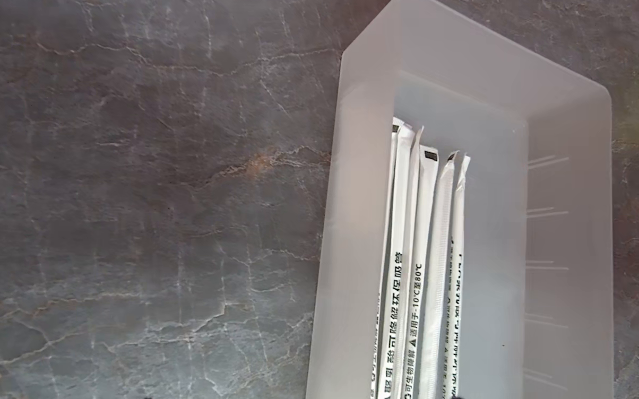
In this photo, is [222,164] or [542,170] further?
[542,170]

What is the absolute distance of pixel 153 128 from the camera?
176 millimetres

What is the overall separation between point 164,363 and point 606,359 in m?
0.251

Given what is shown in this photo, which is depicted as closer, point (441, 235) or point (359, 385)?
point (359, 385)

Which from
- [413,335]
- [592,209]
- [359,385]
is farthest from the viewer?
[592,209]

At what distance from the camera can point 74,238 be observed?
0.155m

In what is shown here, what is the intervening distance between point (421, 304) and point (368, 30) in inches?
6.12

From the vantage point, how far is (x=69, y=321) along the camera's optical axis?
149 mm

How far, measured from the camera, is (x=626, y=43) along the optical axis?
1.262ft

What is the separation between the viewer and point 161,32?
18.4cm

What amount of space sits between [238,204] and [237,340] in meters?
0.067

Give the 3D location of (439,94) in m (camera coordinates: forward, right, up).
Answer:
(0.260, 0.083, 0.069)

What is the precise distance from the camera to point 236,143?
194 mm

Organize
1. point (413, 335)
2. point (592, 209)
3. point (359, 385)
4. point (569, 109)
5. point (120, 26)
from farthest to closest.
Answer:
point (569, 109) > point (592, 209) > point (413, 335) > point (120, 26) > point (359, 385)

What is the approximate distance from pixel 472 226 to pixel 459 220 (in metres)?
0.017

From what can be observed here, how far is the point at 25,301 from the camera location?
0.143m

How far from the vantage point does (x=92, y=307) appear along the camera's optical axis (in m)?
0.154

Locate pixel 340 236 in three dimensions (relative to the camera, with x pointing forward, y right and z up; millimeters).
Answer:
(192, 11, -19)

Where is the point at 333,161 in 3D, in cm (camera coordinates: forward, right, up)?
(21.4, 0.7, 2.1)

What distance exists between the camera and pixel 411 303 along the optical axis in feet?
0.715

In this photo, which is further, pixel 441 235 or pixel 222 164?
pixel 441 235

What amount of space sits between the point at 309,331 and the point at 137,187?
0.115 meters

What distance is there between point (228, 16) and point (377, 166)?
0.117 meters
